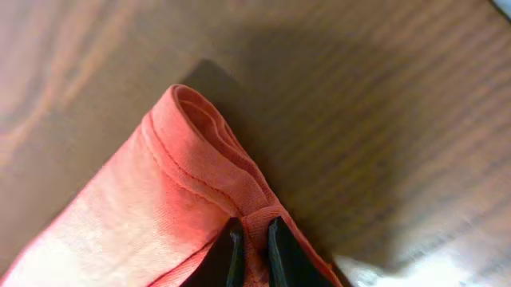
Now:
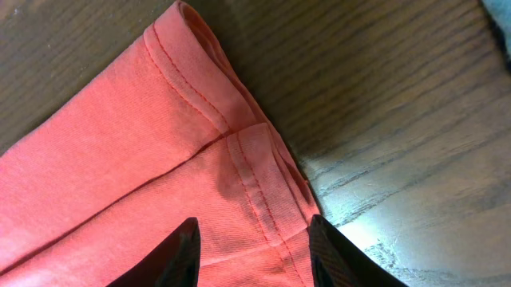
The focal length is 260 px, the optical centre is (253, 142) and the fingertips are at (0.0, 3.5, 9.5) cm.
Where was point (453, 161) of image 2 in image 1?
out of view
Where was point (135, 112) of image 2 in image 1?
[136, 202]
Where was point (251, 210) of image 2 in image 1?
out of view
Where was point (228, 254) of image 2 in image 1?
out of view
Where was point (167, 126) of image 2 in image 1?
[169, 215]
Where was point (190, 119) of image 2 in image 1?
[192, 205]
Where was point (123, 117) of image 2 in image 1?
[125, 209]
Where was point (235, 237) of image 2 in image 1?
out of view
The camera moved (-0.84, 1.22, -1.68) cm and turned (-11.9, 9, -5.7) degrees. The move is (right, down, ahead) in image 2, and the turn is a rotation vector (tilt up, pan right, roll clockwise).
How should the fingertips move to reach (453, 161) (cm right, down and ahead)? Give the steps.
Match in image 1: out of view, so can't triangulate
Estimated depth ≈ 10.8 cm
Right of the camera = (x - centre x) × depth / focal length = (453 - 253) × 10.8 / 260 = 8.3 cm
Down from the camera = (y - centre y) × depth / focal length = (161 - 142) × 10.8 / 260 = 0.8 cm
From the fingertips = (right, down, depth) - fingertips = (8.3, 0.8, 10.8) - (0.0, 3.5, 9.5) = (8.3, -2.7, 1.3) cm
Between the fingers? no
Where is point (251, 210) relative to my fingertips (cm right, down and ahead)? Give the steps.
Match in image 1: out of view, so can't triangulate
Estimated depth ≈ 12.3 cm
Right of the camera = (x - centre x) × depth / focal length = (251 - 253) × 12.3 / 260 = -0.1 cm
Down from the camera = (y - centre y) × depth / focal length = (210 - 142) × 12.3 / 260 = 3.2 cm
From the fingertips = (right, down, depth) - fingertips = (-0.1, 3.2, 12.3) - (0.0, 3.5, 9.5) = (-0.1, -0.3, 2.8) cm
Between the fingers? no
